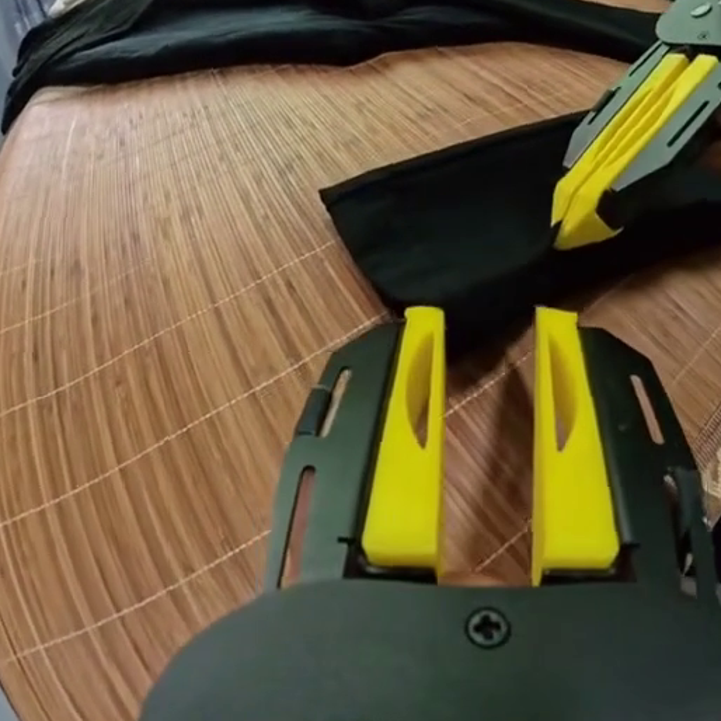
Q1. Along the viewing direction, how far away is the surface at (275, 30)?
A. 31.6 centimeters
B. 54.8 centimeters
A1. B.

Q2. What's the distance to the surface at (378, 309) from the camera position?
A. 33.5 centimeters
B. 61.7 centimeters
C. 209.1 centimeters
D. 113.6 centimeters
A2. A.

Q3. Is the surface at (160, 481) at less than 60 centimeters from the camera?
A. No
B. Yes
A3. B.

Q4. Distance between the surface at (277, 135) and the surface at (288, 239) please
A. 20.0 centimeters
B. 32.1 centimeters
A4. A.

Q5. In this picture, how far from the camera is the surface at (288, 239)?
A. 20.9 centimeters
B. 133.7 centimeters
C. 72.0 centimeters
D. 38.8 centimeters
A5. D.

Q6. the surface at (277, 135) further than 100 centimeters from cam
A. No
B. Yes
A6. A.

